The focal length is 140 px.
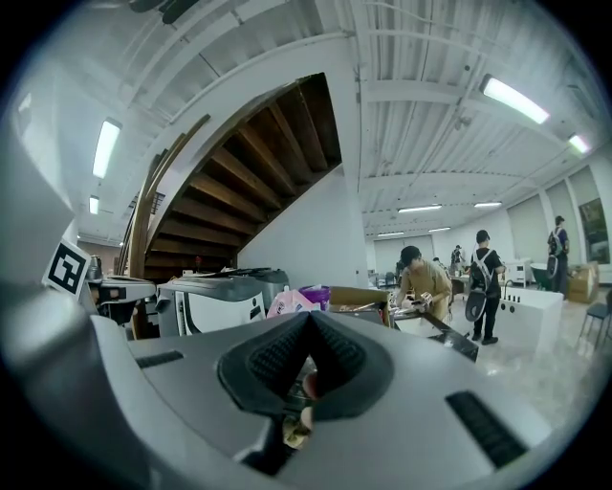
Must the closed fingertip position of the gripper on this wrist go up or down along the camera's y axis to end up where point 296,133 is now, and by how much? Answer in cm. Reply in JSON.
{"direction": "up", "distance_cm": 109.0}

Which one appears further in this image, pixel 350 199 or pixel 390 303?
pixel 350 199

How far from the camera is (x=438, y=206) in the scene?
2764 millimetres

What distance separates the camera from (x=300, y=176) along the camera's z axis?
1724mm

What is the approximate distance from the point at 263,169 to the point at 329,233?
1.064 m

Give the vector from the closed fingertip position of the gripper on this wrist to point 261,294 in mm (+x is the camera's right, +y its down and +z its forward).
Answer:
(-352, 329, 858)

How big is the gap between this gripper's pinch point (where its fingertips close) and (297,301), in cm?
52.2

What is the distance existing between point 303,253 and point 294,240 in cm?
20.9

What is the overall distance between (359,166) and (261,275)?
5.742 feet

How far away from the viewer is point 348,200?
1831 mm

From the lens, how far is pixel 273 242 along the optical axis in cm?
193.9

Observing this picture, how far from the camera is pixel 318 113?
1.109m

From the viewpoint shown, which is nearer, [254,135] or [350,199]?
[254,135]

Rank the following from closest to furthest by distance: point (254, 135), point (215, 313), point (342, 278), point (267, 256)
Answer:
point (215, 313) < point (254, 135) < point (342, 278) < point (267, 256)

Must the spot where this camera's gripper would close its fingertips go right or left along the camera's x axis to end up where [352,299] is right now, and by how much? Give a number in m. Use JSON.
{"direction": "right", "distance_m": 0.358}

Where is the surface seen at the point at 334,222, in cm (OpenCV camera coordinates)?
(28.5, -23.4, 182.6)

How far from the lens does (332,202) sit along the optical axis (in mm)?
1855

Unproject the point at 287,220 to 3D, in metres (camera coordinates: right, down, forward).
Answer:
(-0.333, -0.274, 1.929)

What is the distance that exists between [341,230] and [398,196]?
2125mm

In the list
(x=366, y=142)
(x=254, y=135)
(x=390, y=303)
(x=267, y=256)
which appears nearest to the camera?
(x=254, y=135)

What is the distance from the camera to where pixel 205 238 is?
1.417 meters

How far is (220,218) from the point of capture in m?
1.410

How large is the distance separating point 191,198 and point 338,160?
180.0 centimetres

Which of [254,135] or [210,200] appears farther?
[210,200]

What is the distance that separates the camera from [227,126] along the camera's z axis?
2.530 ft

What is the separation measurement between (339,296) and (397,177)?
230.6 cm

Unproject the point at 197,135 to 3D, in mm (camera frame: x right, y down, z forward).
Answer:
(-977, -899, 873)
